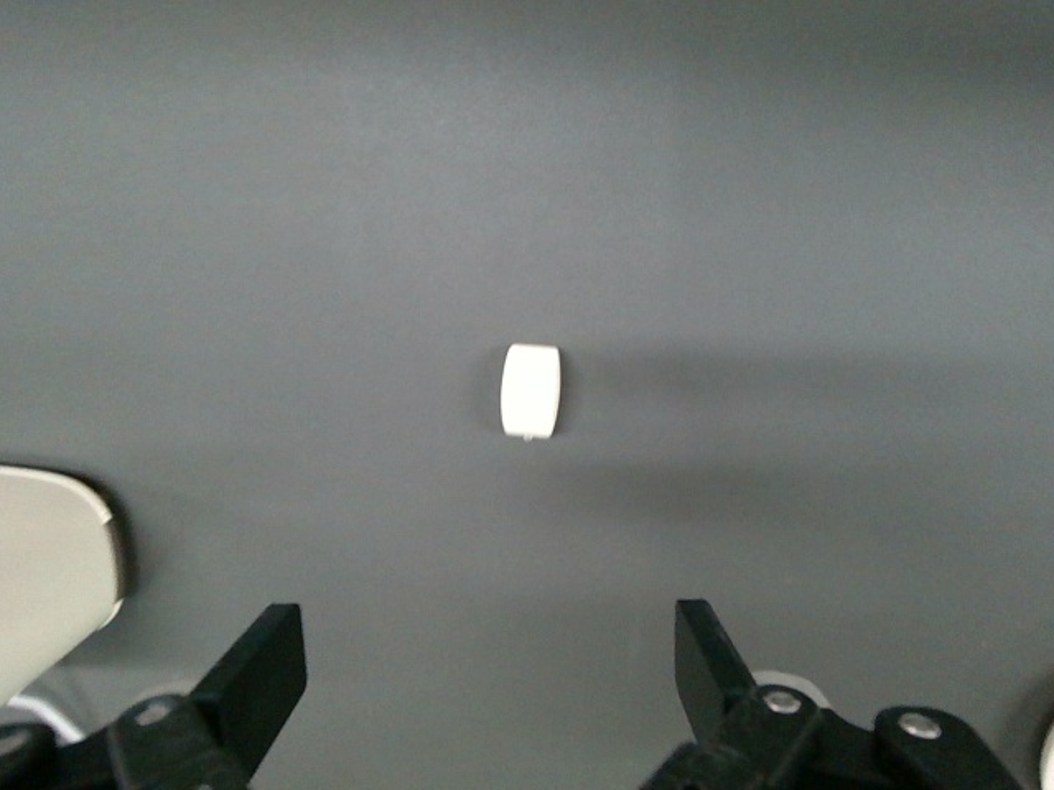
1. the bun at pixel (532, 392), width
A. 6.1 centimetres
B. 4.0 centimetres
B.
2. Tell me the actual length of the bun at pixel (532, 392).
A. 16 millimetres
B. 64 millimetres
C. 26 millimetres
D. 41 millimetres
B.
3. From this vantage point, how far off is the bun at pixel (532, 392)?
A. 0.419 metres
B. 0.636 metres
A.
